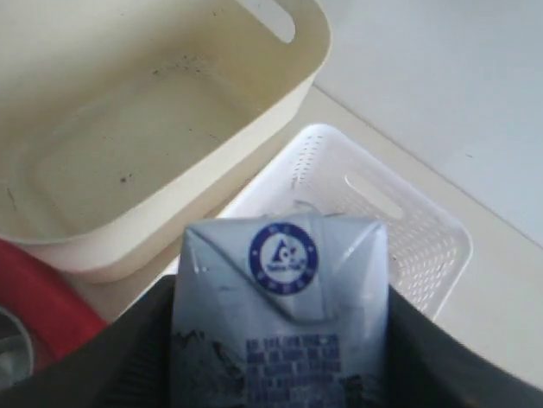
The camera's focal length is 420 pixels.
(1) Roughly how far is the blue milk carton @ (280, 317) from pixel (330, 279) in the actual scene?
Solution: ~13 mm
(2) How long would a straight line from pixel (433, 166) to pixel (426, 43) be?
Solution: ~131 mm
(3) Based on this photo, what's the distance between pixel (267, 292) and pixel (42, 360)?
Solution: ~246 mm
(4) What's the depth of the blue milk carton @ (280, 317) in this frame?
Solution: ~90 mm
